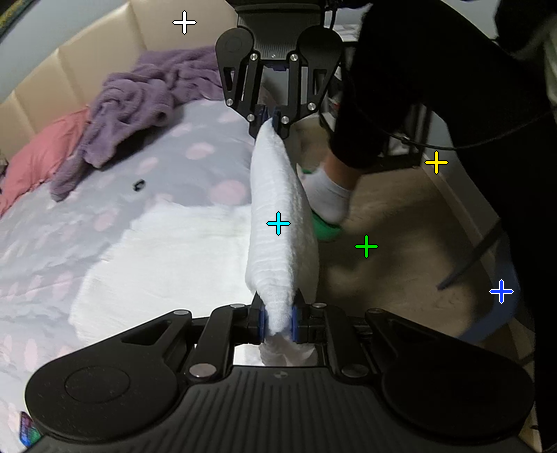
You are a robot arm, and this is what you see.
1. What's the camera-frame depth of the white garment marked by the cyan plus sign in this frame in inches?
~6.1 inches
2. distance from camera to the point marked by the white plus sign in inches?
~30.8 inches
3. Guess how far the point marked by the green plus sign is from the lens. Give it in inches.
~35.7 inches
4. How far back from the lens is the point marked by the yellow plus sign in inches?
~39.8 inches
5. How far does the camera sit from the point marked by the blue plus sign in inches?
~11.5 inches
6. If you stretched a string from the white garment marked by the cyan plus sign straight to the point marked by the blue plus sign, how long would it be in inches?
~15.2 inches
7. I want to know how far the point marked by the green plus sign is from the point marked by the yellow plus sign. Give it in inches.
~21.7 inches
